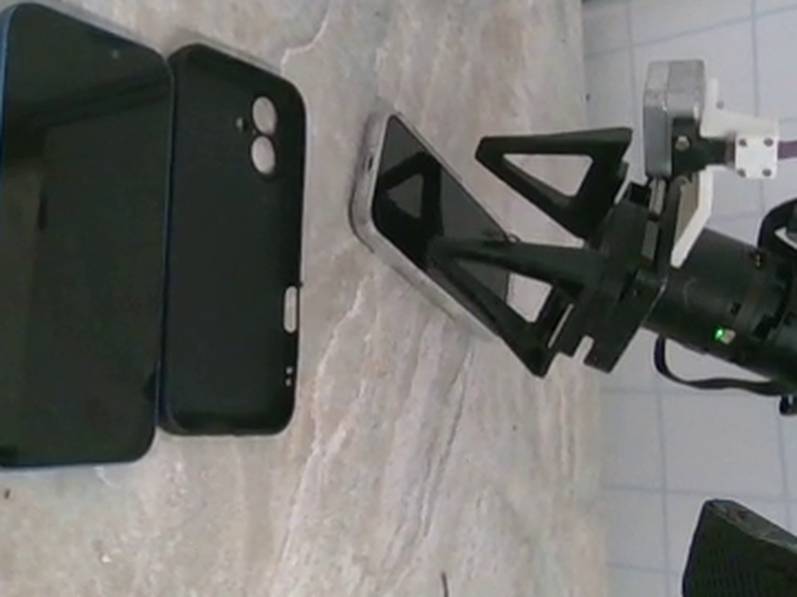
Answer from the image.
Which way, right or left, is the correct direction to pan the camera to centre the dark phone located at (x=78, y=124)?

left

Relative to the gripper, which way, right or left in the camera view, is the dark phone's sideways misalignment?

left

